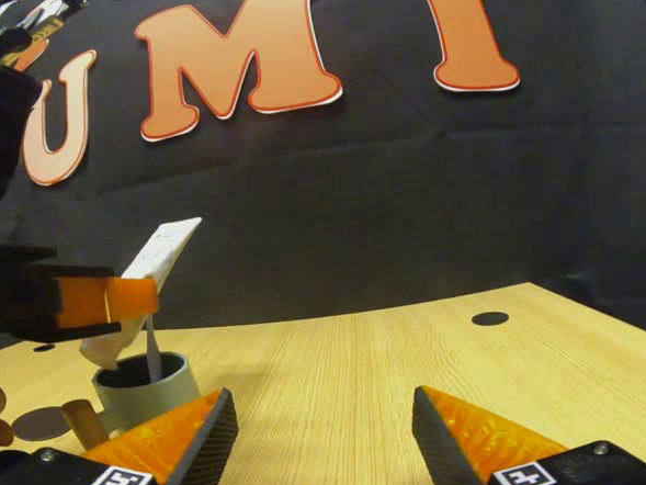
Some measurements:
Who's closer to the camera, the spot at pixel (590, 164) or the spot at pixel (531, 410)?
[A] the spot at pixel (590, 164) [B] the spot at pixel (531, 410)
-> [B] the spot at pixel (531, 410)
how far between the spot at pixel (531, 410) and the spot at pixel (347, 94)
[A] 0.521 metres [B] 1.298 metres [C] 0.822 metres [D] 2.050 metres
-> [A] 0.521 metres
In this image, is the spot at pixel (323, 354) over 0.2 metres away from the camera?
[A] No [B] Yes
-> [B] Yes
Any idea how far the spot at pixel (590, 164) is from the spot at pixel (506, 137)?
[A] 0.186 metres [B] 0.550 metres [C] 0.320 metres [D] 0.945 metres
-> [A] 0.186 metres
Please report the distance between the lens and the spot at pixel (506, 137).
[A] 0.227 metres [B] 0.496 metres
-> [B] 0.496 metres
